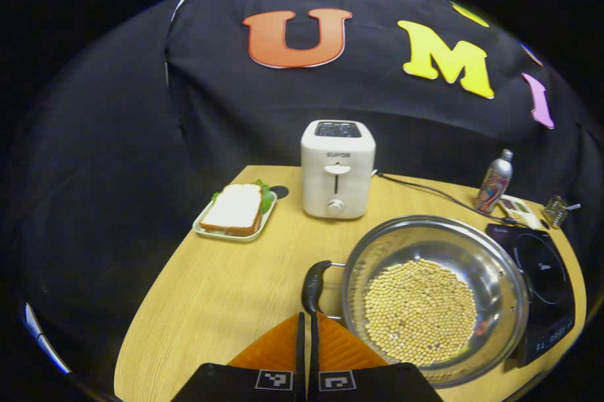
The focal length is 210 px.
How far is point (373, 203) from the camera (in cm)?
43.7
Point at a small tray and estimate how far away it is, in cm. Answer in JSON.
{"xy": [218, 235], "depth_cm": 33.5}
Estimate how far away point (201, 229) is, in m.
0.340
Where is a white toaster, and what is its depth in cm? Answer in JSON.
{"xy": [337, 141], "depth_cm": 30.7}
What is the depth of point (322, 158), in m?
0.301
